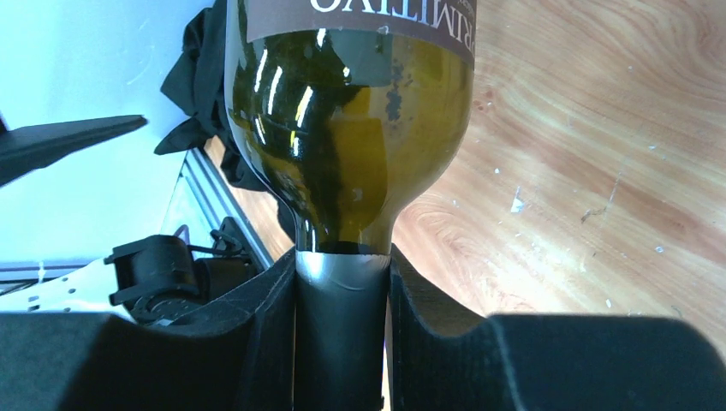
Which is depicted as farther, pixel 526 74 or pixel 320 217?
pixel 526 74

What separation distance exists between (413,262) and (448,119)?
224 millimetres

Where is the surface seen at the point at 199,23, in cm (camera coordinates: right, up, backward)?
(-22.8, 25.5, -51.8)

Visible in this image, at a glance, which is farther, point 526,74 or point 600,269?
point 526,74

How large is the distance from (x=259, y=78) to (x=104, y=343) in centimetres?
7.0

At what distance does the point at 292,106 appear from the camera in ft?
0.289

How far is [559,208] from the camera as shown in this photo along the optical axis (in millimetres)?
234

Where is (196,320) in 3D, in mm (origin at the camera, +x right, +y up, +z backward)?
(-33, -23, -73)

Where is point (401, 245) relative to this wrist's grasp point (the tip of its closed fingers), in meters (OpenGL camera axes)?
(0.042, -0.017, -0.170)

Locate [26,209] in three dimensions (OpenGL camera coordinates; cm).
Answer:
(-51.9, -1.0, -56.9)

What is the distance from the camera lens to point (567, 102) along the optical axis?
9.28 inches

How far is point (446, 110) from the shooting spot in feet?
0.311

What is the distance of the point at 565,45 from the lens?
23.9cm

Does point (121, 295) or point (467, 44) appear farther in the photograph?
point (121, 295)

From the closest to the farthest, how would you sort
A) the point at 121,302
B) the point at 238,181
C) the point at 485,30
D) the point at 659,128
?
1. the point at 659,128
2. the point at 485,30
3. the point at 121,302
4. the point at 238,181

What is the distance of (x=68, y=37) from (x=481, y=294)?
58.6cm

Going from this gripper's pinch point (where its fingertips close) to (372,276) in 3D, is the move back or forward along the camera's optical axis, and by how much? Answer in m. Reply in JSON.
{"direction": "back", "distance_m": 0.046}

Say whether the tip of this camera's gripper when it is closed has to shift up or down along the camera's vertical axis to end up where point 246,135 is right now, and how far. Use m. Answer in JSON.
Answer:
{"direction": "up", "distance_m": 0.038}

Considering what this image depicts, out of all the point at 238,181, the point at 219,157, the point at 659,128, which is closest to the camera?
the point at 659,128

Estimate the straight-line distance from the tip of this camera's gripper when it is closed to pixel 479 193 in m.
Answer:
0.158

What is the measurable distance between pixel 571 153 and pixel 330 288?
20.1 centimetres

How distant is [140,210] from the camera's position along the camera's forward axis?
0.679 m

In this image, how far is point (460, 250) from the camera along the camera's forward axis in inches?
11.01

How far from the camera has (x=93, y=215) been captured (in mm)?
635

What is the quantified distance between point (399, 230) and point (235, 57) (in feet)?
0.795

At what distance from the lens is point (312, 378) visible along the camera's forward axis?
0.100 meters
